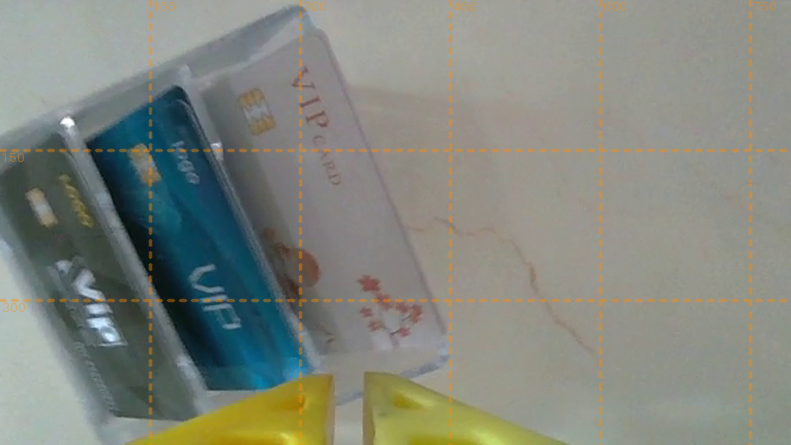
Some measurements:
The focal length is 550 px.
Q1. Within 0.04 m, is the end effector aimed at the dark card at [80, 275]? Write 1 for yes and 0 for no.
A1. 0

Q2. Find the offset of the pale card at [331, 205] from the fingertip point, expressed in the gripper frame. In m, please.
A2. 0.005 m left; 0.006 m up; 0.062 m forward

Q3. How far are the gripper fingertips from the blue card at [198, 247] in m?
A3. 0.075 m

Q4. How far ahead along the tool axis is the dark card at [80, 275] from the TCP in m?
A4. 0.067 m

